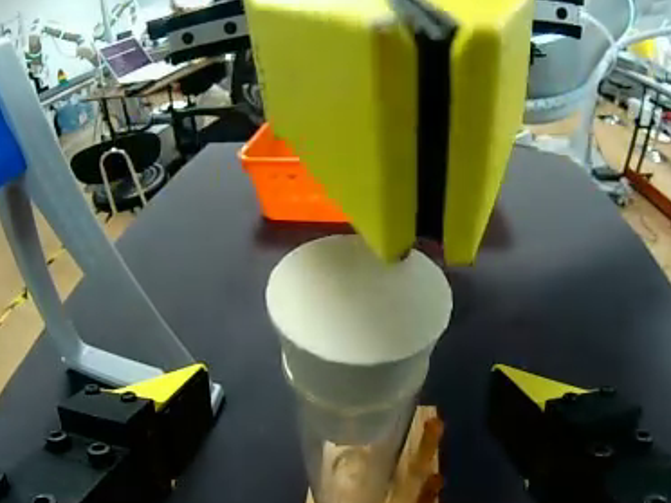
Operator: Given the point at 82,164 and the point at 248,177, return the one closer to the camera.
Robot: The point at 248,177
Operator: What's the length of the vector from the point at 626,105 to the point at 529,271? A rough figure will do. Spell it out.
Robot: Four hundred ninety-four centimetres
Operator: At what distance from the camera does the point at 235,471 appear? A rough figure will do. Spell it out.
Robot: Twenty-two centimetres
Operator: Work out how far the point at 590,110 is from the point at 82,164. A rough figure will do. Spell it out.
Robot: Two hundred fifty-five centimetres
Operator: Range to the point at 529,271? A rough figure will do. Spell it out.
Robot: Thirty-six centimetres
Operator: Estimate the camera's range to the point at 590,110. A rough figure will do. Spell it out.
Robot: One hundred eighty-three centimetres
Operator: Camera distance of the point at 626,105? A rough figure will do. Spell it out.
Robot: Three hundred forty-seven centimetres
